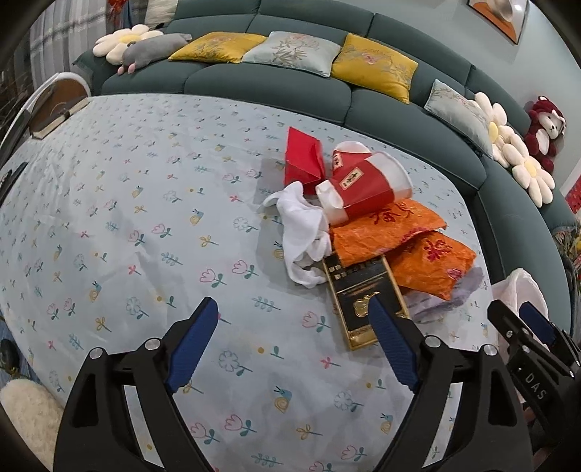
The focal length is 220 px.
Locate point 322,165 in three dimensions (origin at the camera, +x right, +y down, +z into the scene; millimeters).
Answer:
(39, -88, 268)

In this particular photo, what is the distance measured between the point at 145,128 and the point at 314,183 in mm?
332

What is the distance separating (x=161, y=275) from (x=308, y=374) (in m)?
0.153

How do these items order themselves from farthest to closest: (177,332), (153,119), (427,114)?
(427,114), (153,119), (177,332)

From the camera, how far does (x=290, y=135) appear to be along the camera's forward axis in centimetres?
27.0

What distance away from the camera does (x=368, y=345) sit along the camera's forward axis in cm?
17.5

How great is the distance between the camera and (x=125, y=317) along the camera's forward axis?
0.478 ft

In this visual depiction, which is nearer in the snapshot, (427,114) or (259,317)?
(259,317)

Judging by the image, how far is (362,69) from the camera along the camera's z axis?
0.800m

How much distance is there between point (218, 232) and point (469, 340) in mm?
320

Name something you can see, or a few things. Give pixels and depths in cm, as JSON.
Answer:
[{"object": "tabletop", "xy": [127, 218], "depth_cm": 20.3}]

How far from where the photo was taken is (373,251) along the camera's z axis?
185 millimetres

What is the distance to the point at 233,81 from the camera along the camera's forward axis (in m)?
0.715

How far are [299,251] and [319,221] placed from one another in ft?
0.099

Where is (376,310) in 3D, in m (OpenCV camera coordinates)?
(0.044, 0.039, 0.106)

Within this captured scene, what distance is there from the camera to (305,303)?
19.0 cm

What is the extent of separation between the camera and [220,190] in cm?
25.3

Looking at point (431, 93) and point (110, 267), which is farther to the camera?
point (431, 93)
